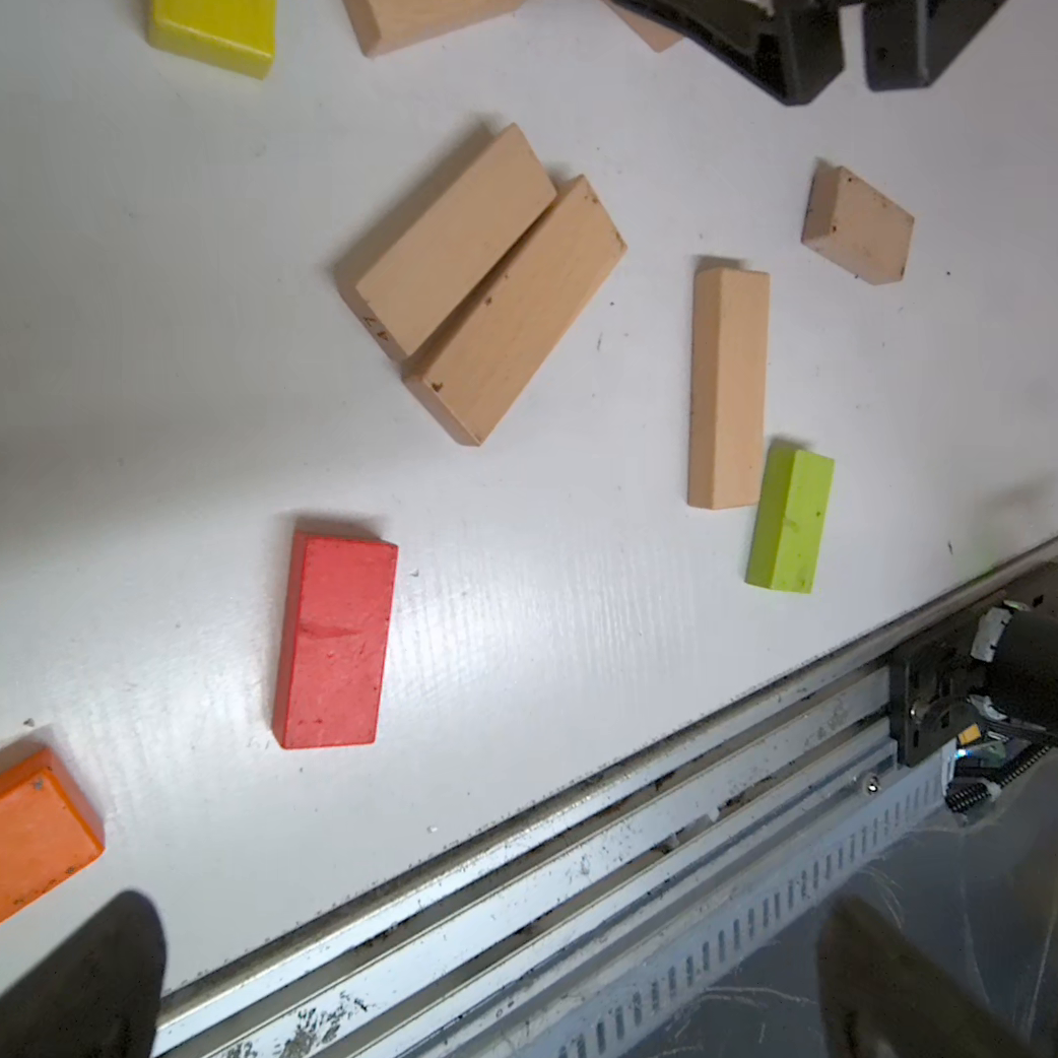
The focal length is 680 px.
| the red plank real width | 31 millimeters |
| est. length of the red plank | 60 millimeters |
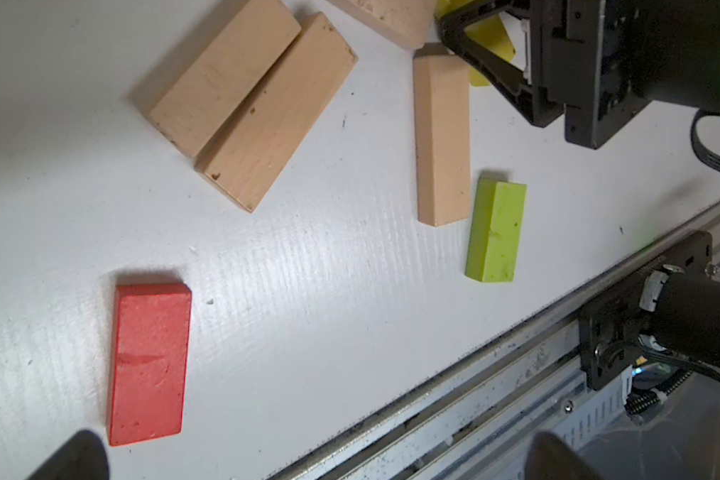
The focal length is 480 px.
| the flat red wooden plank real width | 30 millimeters |
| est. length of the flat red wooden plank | 63 millimeters |
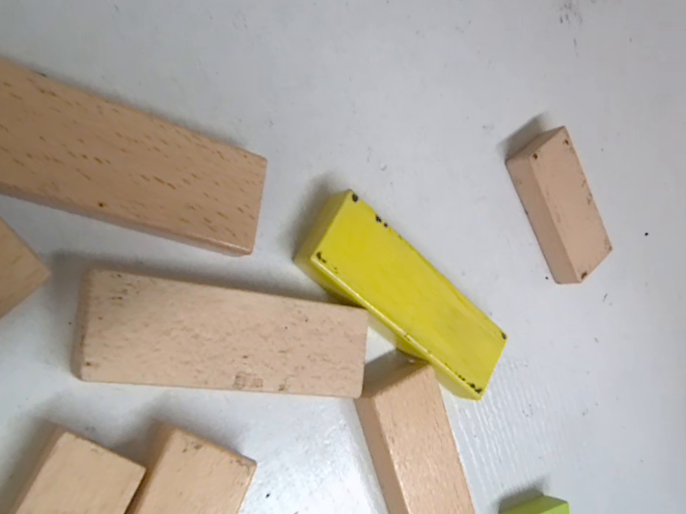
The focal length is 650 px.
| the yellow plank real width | 29 millimeters |
